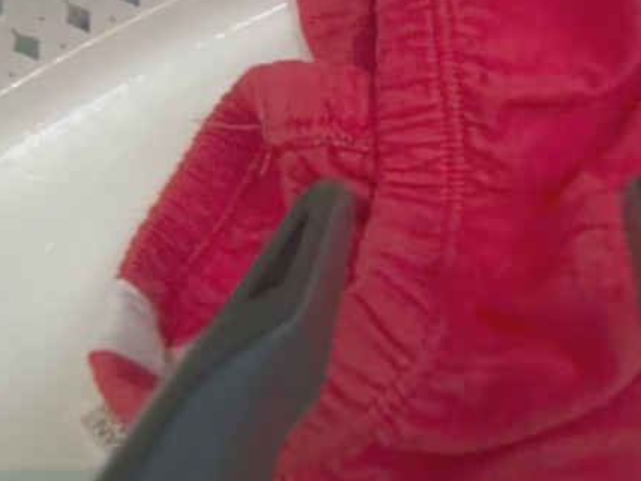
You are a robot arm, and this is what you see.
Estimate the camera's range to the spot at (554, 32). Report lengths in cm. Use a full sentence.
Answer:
Looking through the camera, the spot at (554, 32) is about 12.0 cm away.
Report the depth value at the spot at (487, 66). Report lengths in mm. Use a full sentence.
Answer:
Looking through the camera, the spot at (487, 66) is about 124 mm away.
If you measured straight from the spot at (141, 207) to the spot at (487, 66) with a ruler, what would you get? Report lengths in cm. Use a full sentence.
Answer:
A straight line from the spot at (141, 207) to the spot at (487, 66) would be 11.1 cm long.
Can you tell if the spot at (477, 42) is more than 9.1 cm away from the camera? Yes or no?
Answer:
Yes
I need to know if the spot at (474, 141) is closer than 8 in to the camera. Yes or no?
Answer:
Yes
